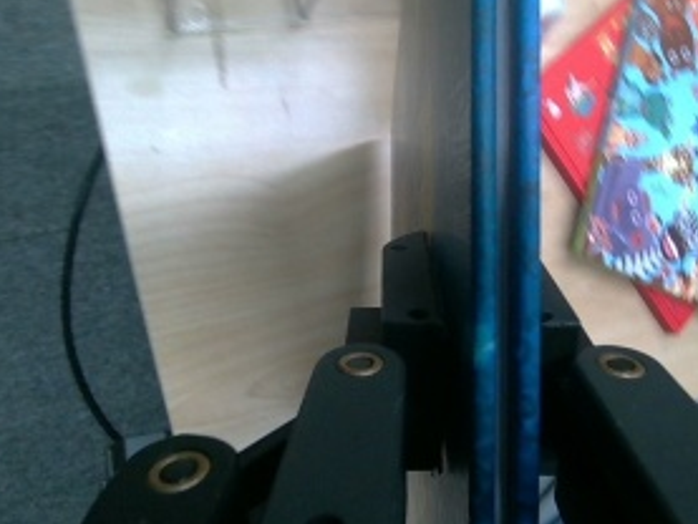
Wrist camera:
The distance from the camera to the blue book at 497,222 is 6.9 centimeters.
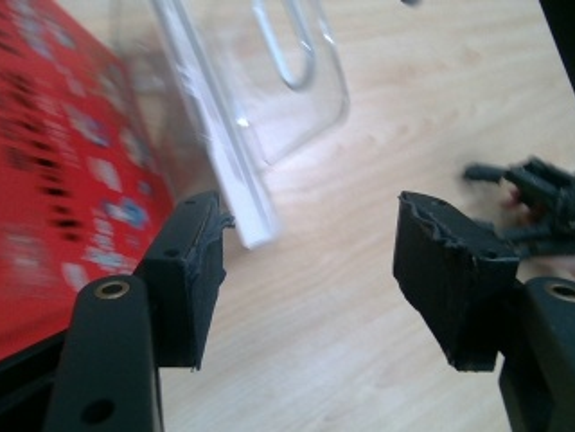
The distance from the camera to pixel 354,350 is 36.3 centimeters.
